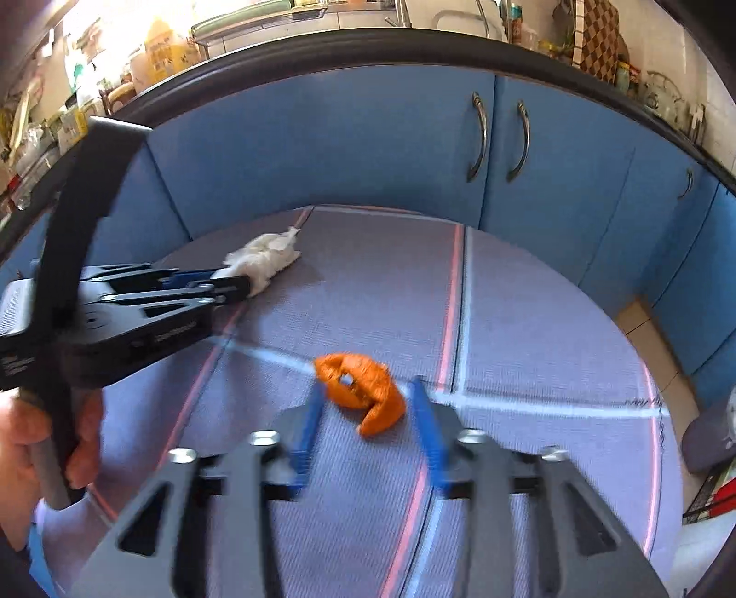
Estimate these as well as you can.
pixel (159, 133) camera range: 17.4 cm
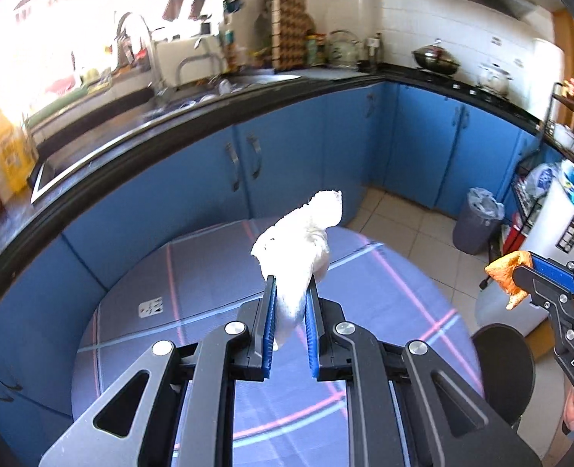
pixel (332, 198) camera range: 13.3 cm
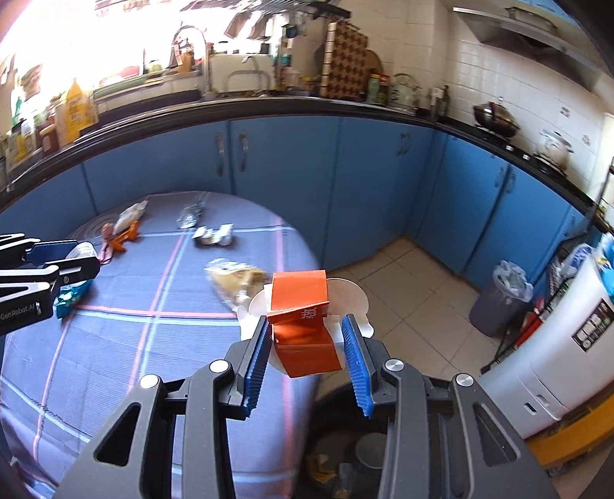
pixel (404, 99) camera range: 116.2 cm
